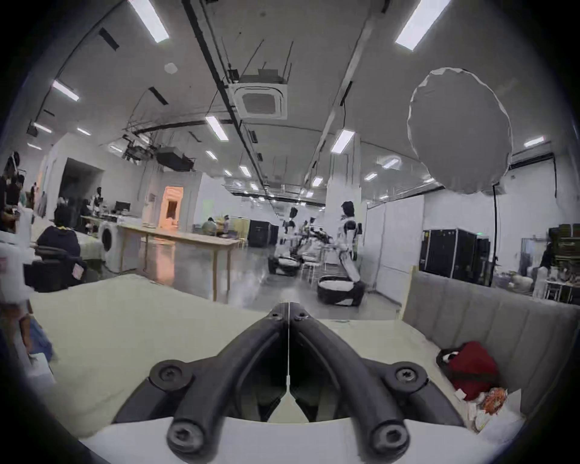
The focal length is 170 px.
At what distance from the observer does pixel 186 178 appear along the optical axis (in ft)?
20.759

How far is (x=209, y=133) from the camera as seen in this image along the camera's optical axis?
258.00 inches

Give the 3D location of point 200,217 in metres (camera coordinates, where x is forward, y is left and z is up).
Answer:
(6.664, 3.827, 0.649)

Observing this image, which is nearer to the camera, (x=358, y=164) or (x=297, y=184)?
(x=358, y=164)

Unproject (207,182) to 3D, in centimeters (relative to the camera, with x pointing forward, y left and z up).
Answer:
(678.9, 365.8, 220.0)

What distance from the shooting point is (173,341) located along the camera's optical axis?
46.8 centimetres

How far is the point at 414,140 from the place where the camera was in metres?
0.957

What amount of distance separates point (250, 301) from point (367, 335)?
1.722 metres

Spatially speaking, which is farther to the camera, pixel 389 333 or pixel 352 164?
pixel 352 164

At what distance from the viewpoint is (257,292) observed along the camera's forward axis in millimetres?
2529

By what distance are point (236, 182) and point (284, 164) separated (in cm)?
276.9

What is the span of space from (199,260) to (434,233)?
6007 millimetres

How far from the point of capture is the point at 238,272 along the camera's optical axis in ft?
11.889

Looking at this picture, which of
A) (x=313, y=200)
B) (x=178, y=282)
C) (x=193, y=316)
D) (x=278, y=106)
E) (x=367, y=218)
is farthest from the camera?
(x=313, y=200)

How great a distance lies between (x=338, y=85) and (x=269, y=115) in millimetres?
2523

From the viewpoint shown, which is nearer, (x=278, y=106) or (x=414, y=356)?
(x=414, y=356)

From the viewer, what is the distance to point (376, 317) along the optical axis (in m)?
1.902

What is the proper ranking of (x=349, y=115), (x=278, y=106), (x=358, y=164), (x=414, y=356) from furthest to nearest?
(x=358, y=164), (x=349, y=115), (x=278, y=106), (x=414, y=356)

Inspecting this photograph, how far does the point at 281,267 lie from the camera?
3689 millimetres

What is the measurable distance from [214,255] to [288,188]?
772.9cm

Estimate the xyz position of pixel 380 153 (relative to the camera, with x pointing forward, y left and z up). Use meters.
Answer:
(6.375, -3.982, 3.481)

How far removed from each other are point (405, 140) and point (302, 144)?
440.8 centimetres

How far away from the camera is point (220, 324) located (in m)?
0.703
